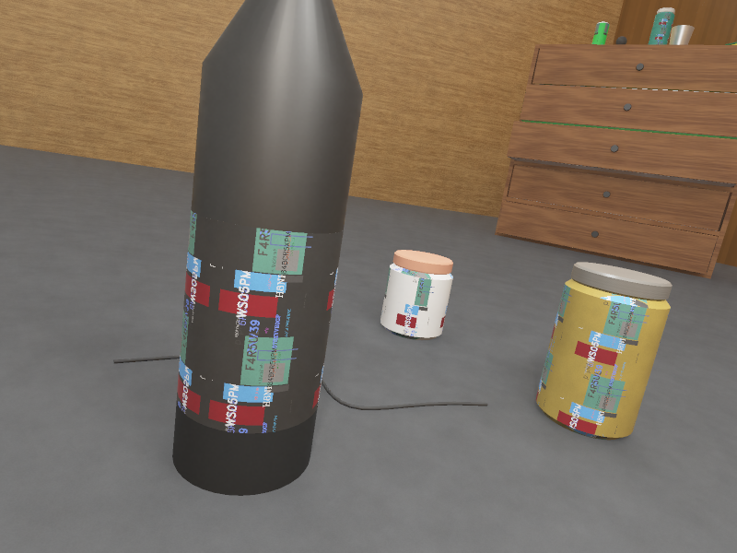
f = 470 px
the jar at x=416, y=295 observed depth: 22.3 inches
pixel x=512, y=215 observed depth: 83.8 inches
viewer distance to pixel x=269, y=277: 9.6 inches
